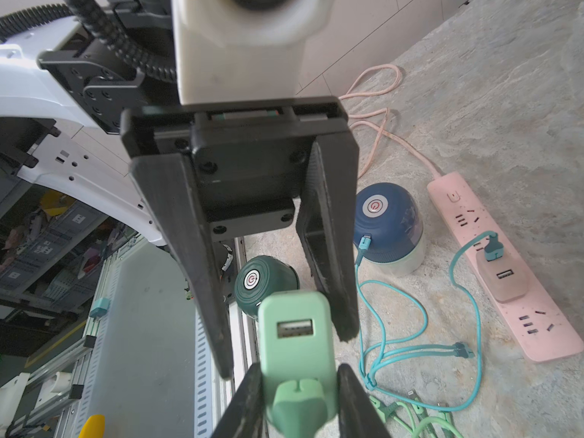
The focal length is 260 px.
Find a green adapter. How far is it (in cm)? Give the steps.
Pixel: (293, 322)
Edge pixels: (261, 370), (334, 363)
Apparent span = sqrt((334 - 261)^2 + (370 - 363)^2) = 73 px
Actual span: about 2.4 cm
Distance = focal length * actual span / apparent span = 260 * 2.4 / 73 = 8.5 cm
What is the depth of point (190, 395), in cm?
46.0
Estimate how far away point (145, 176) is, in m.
0.102
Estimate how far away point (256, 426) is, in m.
0.068
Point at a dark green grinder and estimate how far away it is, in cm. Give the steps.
Pixel: (266, 276)
Edge pixels: (236, 301), (287, 264)
Apparent span = sqrt((287 - 236)^2 + (301 - 264)^2) = 63 px
Actual span: about 8.4 cm
Distance = focal length * actual span / apparent span = 260 * 8.4 / 63 = 34.7 cm
